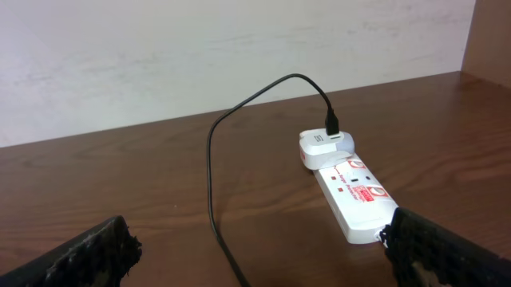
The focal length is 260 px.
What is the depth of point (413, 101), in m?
0.508
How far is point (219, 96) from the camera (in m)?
0.604
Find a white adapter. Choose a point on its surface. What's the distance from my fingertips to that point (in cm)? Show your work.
Where the fingertips would meet: at (252, 237), depth: about 9.5 cm
White adapter: at (325, 150), depth: about 33.0 cm
Ahead = object depth - fingertip depth = 33.0 - 9.5 = 23.5 cm
Right of the fingertips: about 9.2 cm
Down from the fingertips: about -2.5 cm
Distance = sqrt(ahead^2 + right^2 + down^2) = sqrt(23.5^2 + 9.2^2 + (-2.5)^2) = 25.4 cm
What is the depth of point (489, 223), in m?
0.263
